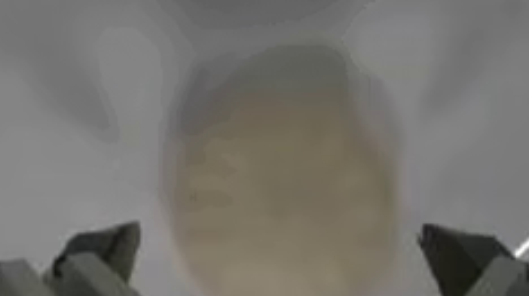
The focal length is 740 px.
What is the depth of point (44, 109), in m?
0.276
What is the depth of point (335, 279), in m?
0.288
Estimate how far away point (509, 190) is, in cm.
29.3
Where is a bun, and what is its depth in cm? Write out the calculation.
Pixel: (283, 172)
Edges: (163, 175), (396, 175)
Span in pixels = 396 − 163 = 233 px
Real span ≈ 9.0 cm
Depth = focal length × real span ÷ span in pixels = 740 × 9.0 ÷ 233 = 28.6 cm
